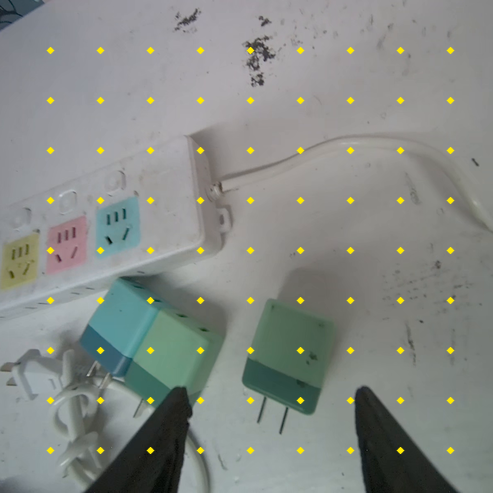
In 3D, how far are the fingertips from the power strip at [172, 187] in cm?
From the end effector fingertips to the power strip at [172, 187] it is 13.7 centimeters.
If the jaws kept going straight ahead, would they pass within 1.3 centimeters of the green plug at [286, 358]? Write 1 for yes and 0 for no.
0
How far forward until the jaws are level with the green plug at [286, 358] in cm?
The approach depth from the fingertips to the green plug at [286, 358] is about 4.2 centimeters.
